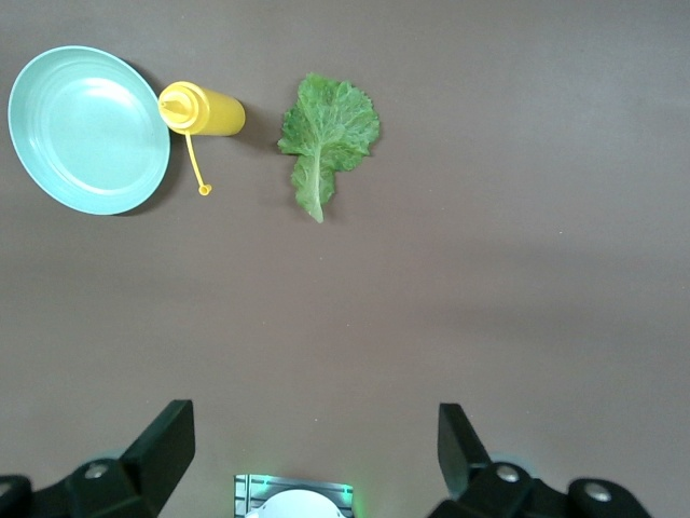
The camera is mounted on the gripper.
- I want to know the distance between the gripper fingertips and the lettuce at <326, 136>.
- About 40.3 centimeters
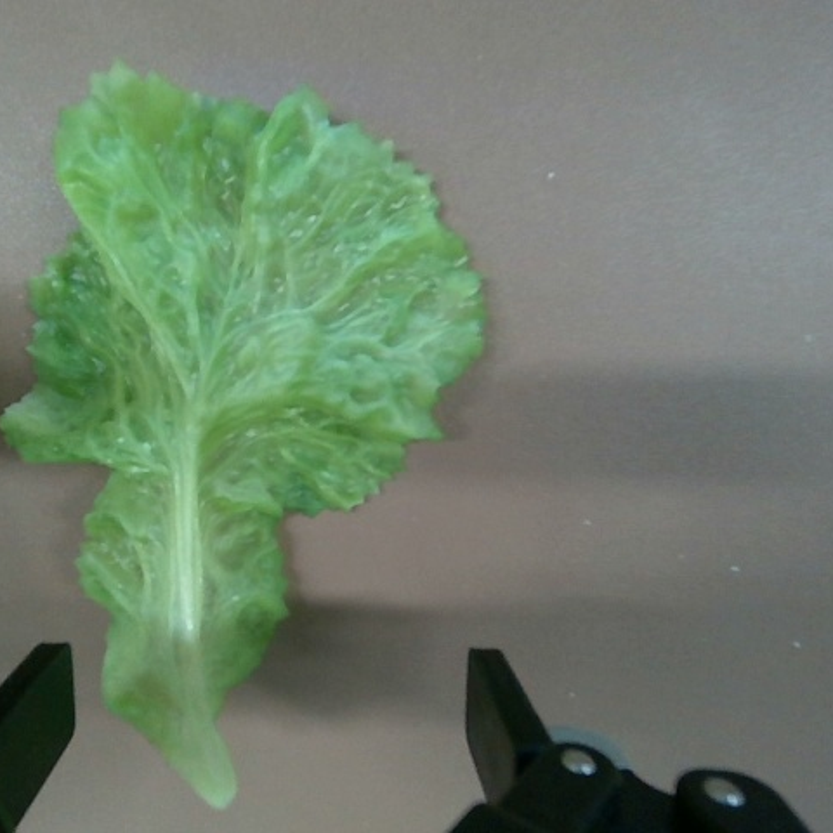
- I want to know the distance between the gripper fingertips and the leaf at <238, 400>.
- About 6.5 centimeters
